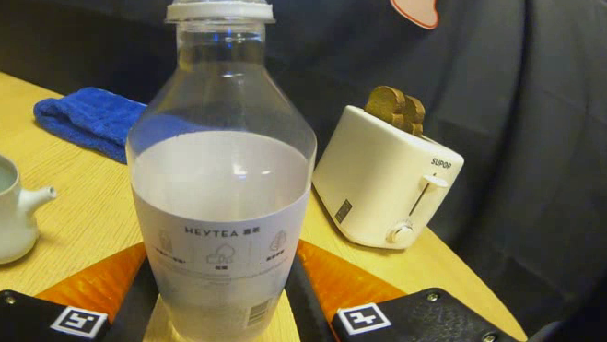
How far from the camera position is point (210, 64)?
7.0cm

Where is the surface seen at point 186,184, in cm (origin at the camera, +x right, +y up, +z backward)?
(-2.8, -0.4, -6.7)

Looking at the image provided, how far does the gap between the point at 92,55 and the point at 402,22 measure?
605mm

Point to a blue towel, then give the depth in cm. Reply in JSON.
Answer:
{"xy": [87, 112], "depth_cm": 31.1}

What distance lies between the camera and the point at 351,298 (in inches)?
3.79

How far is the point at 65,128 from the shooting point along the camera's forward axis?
28.3cm

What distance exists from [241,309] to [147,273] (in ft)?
0.14

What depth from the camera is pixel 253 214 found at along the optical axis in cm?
7.3

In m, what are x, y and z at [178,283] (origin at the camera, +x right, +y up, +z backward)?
(-0.038, -0.045, -0.086)

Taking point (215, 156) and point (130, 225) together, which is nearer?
point (215, 156)

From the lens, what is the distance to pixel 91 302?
71mm

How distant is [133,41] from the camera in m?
0.38

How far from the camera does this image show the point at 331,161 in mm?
462

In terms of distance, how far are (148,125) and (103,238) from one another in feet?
0.65

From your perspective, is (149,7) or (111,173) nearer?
(111,173)

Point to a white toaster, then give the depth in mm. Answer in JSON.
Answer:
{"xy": [387, 186], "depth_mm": 333}

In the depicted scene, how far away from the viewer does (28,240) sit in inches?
5.03

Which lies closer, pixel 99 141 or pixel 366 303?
pixel 366 303

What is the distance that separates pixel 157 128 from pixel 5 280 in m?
0.19

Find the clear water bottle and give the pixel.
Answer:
(221, 172)
